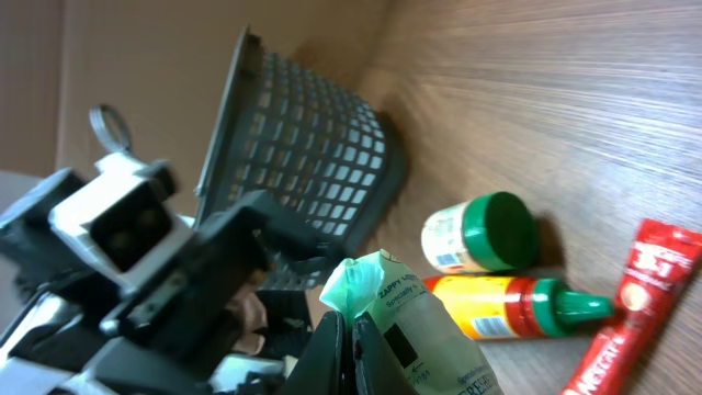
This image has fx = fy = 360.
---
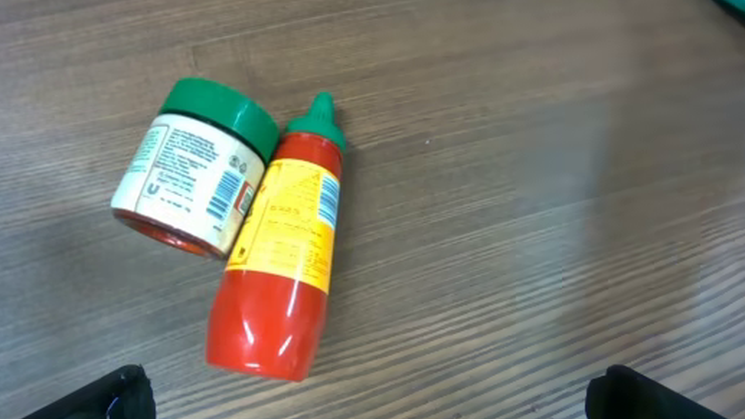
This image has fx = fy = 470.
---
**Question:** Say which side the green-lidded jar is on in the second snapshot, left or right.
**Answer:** left

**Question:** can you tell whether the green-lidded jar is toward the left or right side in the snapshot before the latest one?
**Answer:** right

